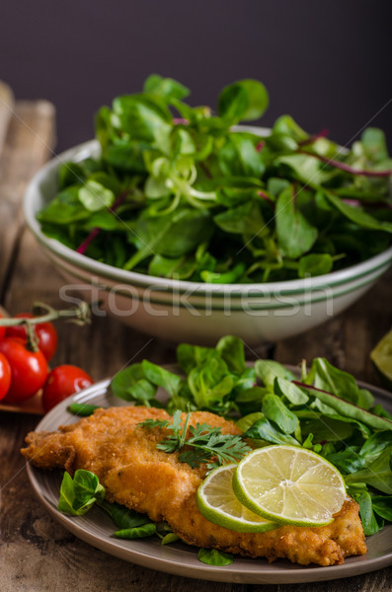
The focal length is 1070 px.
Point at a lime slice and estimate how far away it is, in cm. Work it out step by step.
Pixel: (289, 485)
Opposite edges: (234, 473), (344, 498)
Apparent size = √((344 − 234)² + (498 − 473)²) = 113 px
Actual size ≈ 5.2 cm
Distance from the camera = focal length × actual size / apparent size = 1070 × 5.2 / 113 = 49.2 cm
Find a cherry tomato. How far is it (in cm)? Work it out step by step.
Pixel: (63, 384)
Opposite edges: (42, 400), (83, 370)
Apparent size = √((83 − 42)² + (400 − 370)²) = 51 px
Actual size ≈ 2.9 cm
Distance from the camera = focal length × actual size / apparent size = 1070 × 2.9 / 51 = 60.8 cm
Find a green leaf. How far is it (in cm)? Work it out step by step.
Pixel: (292, 226)
Opposite edges: (284, 189), (299, 256)
Apparent size = √((299 − 284)² + (256 − 189)²) = 69 px
Actual size ≈ 4.1 cm
Distance from the camera = focal length × actual size / apparent size = 1070 × 4.1 / 69 = 63.6 cm
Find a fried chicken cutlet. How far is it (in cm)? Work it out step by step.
Pixel: (178, 486)
Opposite edges: (30, 433), (364, 552)
Apparent size = √((364 − 30)² + (552 − 433)²) = 355 px
Actual size ≈ 16.8 cm
Distance from the camera = focal length × actual size / apparent size = 1070 × 16.8 / 355 = 50.6 cm
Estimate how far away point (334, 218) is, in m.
0.679
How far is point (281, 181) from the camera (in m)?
0.675
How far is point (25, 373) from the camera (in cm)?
61.3
